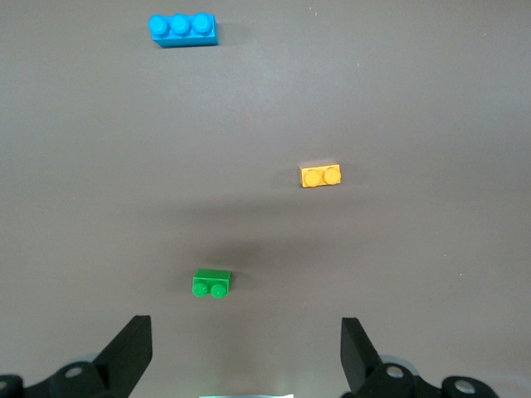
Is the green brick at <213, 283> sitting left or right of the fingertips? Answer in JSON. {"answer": "left"}
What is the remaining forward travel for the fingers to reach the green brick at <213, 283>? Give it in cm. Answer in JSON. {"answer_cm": 39.5}
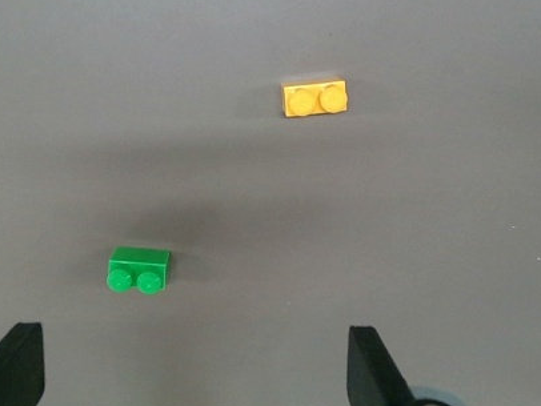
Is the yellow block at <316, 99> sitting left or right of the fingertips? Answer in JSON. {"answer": "right"}
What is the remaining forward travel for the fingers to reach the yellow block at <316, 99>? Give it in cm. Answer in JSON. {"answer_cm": 36.7}
